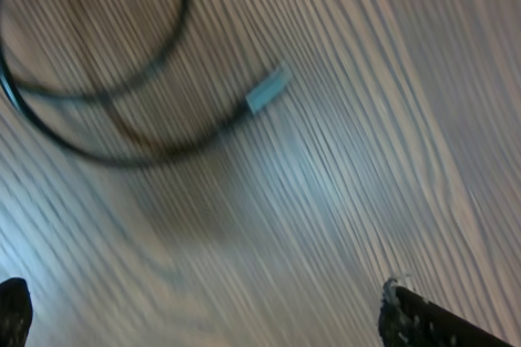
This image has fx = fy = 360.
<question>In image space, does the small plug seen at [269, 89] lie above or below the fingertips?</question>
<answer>Above</answer>
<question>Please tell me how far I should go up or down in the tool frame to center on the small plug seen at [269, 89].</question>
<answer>Up 1.2 inches</answer>
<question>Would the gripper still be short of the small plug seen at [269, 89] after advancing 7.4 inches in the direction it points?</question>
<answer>No</answer>
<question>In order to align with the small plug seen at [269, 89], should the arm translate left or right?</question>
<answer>Right</answer>
